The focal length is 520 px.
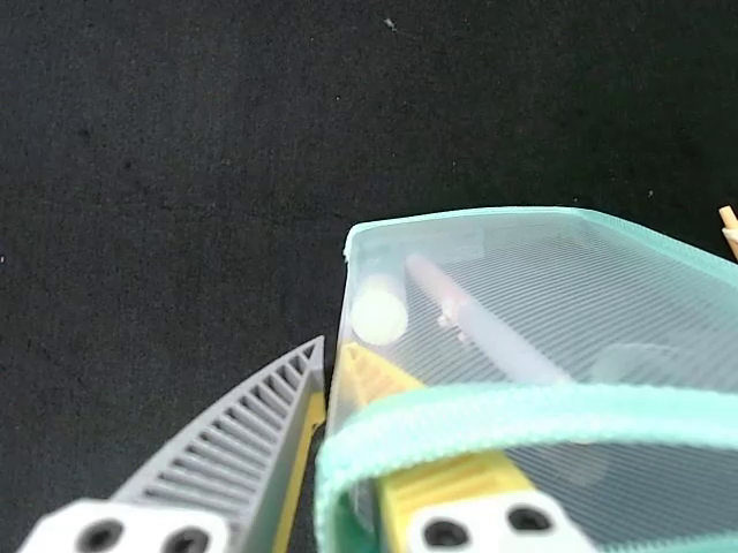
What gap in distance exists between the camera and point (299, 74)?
24.5cm

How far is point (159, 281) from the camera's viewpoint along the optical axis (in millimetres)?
251

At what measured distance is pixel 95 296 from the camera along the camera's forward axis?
0.252 m

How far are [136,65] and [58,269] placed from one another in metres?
0.103

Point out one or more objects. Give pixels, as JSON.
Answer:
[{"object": "mint-green mesh pouch", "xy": [554, 300]}]

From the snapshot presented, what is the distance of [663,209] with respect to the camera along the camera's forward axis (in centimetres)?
24.7

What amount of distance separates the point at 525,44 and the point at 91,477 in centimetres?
29.4

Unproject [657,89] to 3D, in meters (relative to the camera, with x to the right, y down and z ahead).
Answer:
(0.139, -0.083, 0.243)

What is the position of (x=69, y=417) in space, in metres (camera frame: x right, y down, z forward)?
(-0.140, 0.072, 0.258)

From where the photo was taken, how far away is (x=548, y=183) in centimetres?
24.7

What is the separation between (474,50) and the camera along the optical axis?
0.799ft

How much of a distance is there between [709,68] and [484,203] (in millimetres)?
121

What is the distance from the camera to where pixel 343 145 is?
246 millimetres

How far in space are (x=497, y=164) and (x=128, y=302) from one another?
7.38 inches

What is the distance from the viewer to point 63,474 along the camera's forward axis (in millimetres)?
260
